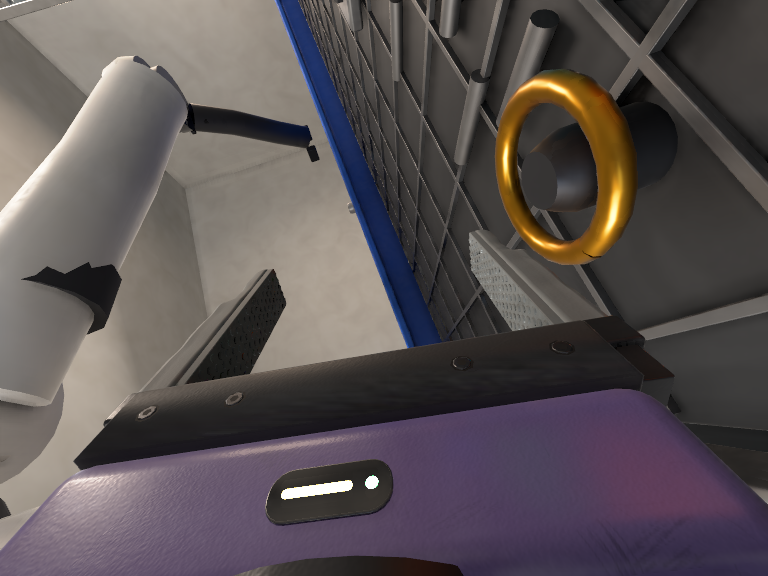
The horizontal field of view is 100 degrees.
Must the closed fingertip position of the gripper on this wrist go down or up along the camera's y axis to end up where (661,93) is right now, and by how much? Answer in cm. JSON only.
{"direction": "up", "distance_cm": 9.3}

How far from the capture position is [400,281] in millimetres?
1194

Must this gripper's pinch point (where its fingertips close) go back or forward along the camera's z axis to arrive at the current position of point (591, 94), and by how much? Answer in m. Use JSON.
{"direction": "back", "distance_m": 0.037}

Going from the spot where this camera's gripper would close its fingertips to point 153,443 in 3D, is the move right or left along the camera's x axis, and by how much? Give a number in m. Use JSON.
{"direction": "left", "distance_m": 0.040}

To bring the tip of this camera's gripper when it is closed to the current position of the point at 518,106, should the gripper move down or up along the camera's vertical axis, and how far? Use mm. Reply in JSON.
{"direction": "up", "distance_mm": 99}

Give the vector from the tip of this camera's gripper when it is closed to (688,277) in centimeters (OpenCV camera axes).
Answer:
(19.6, 0.4, 1.5)

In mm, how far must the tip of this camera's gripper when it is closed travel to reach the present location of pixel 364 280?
4564

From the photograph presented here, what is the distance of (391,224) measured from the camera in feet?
4.18

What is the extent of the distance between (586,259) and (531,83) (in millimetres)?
104

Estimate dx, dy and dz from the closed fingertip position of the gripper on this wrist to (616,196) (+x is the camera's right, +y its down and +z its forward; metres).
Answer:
(0.116, -0.033, -0.034)

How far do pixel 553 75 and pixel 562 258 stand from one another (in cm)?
10.2

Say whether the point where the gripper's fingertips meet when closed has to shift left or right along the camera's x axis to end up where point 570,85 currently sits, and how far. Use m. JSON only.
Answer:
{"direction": "right", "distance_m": 0.096}

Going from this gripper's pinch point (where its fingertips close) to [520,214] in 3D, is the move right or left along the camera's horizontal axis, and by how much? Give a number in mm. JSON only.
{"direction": "right", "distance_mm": 108}

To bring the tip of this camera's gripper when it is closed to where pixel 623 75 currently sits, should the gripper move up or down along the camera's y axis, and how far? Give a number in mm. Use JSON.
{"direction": "up", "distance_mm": 113}

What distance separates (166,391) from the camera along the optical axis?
7.9cm

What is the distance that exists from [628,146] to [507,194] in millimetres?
102

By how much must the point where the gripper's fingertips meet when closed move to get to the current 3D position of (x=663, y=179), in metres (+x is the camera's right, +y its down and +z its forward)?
(0.175, -0.055, 0.009)

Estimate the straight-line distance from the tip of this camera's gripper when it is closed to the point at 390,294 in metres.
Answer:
0.98

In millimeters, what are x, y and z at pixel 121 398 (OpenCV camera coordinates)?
(-2287, 963, 2802)

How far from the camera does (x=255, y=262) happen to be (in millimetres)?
4949
